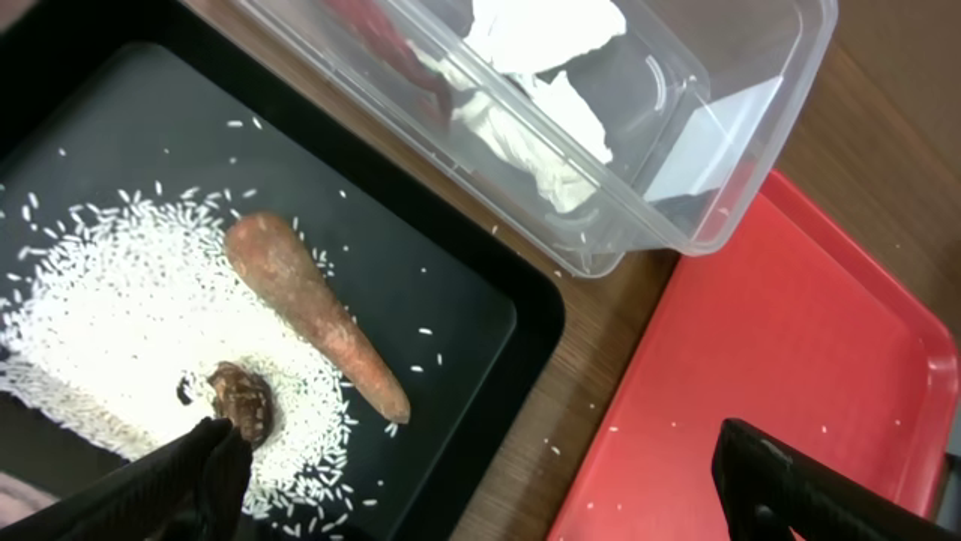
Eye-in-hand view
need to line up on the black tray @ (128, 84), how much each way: Jog 16.9cm to the left and 5.1cm up.
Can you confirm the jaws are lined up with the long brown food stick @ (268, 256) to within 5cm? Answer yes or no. no
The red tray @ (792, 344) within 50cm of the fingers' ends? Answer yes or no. yes
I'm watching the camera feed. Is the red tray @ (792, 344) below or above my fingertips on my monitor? In the picture, the red tray @ (792, 344) is above the fingertips.
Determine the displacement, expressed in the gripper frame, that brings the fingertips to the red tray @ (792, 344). Move 23.4cm to the right, 13.7cm down and 23.2cm forward.
